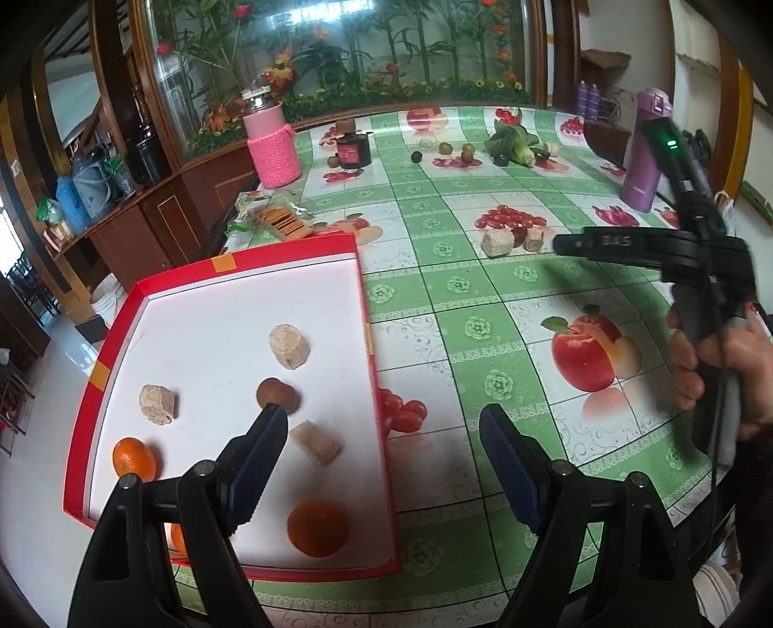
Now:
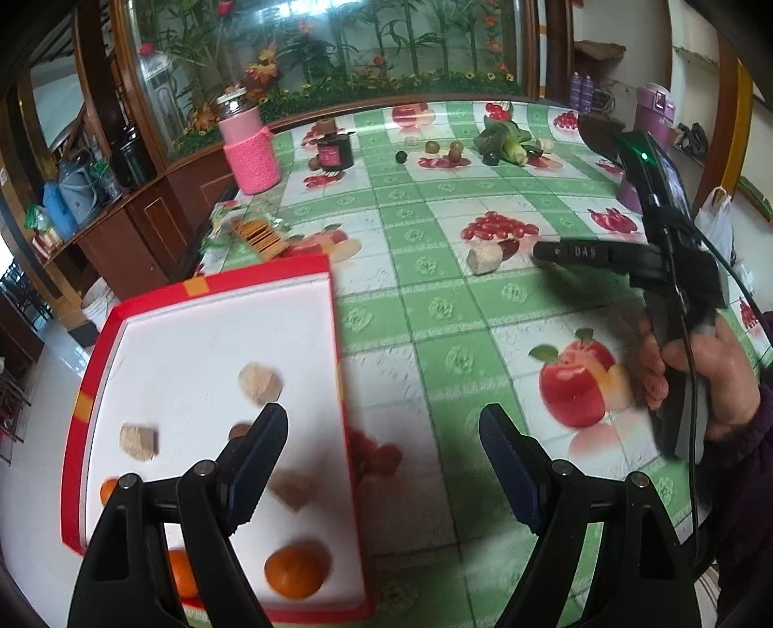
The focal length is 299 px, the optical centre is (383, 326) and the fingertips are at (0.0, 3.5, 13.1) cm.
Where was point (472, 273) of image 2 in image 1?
[487, 256]
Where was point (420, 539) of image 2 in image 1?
[445, 494]
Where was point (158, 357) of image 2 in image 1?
[181, 328]
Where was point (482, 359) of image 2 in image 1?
[498, 327]
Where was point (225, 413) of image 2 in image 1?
[251, 375]
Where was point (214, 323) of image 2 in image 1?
[239, 298]
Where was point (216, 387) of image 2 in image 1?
[241, 353]
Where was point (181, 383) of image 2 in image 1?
[206, 350]
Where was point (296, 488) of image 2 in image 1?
[323, 441]
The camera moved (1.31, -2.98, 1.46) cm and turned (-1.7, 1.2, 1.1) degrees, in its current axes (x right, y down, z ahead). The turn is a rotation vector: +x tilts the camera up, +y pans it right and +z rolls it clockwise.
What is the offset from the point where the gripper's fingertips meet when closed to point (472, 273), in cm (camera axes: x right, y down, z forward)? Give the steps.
Match in image 1: (487, 256)
Lens distortion: too large to triangulate
Estimated depth ≈ 25.5 cm
Right of the camera ≈ 7.9 cm
Down from the camera ≈ -4.7 cm
Offset = (right, down, depth) - fingertips = (7.9, -4.7, 25.5) - (0.0, 3.5, 13.1) = (7.9, -8.2, 12.4) cm
Would the fingertips close on that exact spot? no
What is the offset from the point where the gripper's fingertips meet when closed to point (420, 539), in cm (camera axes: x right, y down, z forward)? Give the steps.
Match in image 1: (445, 494)
Lens distortion: too large to triangulate
Estimated depth ≈ 13.3 cm
Right of the camera ≈ 2.0 cm
Down from the camera ≈ 11.7 cm
Offset = (right, down, depth) - fingertips = (2.0, 11.7, 13.3) - (0.0, 3.5, 13.1) = (2.0, 8.2, 0.2) cm
Would the fingertips close on that exact spot? no
